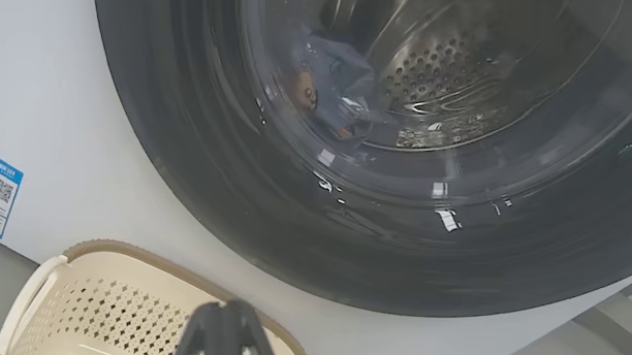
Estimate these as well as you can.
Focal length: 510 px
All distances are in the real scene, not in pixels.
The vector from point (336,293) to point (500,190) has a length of 15 centimeters.
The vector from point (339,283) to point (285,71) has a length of 18 centimeters.
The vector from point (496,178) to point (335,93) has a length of 15 centimeters.
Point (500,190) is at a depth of 43 centimeters.
